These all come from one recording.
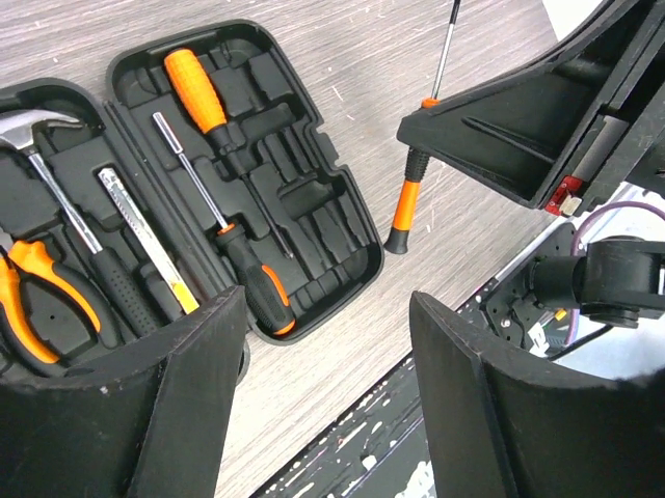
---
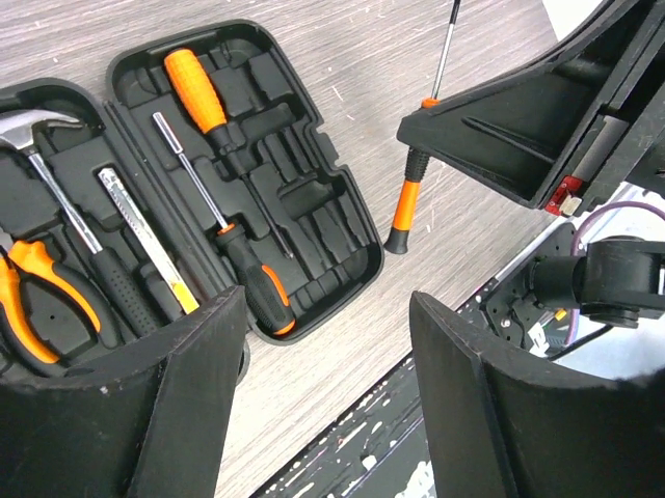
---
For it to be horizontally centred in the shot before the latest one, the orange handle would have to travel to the right.
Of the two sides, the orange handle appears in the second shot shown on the left.
